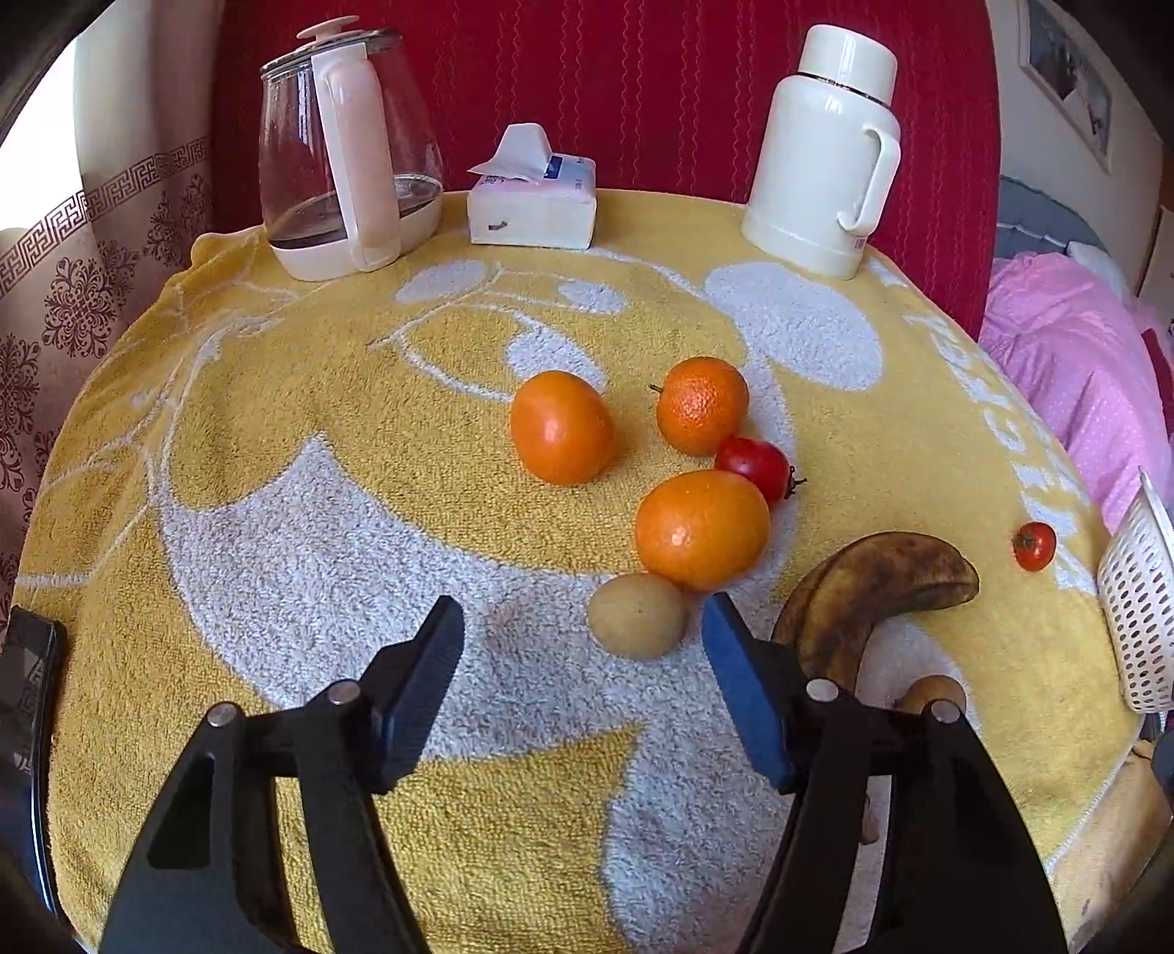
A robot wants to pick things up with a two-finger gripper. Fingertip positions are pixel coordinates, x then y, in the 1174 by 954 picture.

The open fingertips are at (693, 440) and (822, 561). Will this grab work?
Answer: No

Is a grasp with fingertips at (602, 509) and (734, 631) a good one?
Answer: Yes

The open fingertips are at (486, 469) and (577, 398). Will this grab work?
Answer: Yes

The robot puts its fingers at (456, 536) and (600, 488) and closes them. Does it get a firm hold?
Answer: No

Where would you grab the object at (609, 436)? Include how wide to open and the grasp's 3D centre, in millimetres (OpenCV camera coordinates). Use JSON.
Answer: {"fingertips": [[482, 445], [642, 451]], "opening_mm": 59, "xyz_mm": [-7, -13, 165]}

